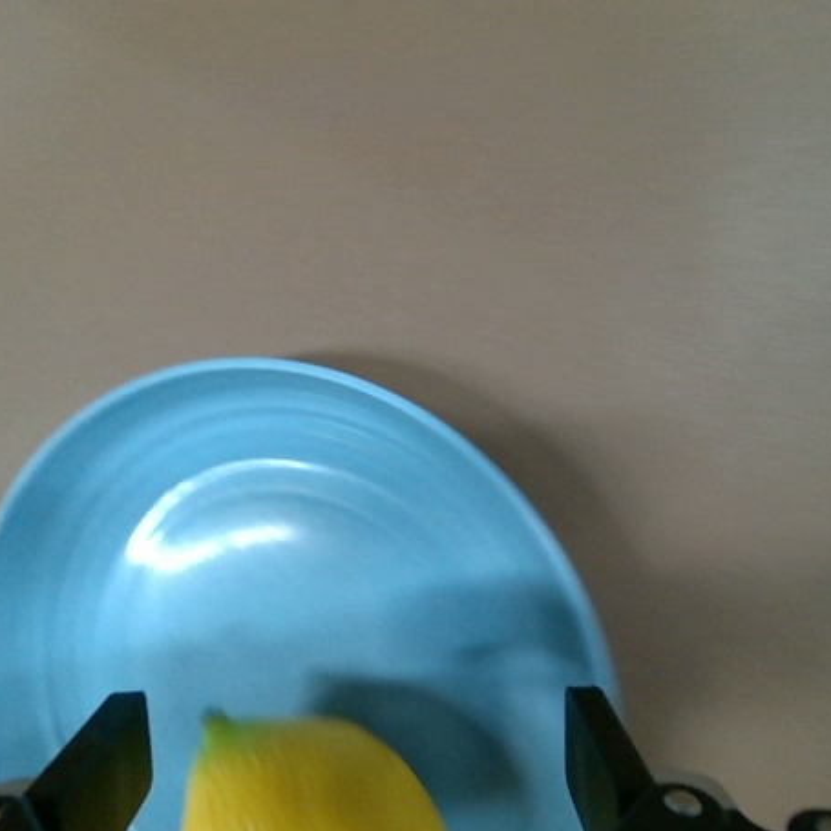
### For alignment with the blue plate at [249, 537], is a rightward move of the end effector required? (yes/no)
No.

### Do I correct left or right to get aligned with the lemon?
Left.

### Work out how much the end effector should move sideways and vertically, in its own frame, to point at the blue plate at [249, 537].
Left by 3.7 cm / up by 2.4 cm.

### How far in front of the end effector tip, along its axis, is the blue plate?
Approx. 5.7 cm.

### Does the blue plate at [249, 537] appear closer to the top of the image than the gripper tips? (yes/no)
Yes.

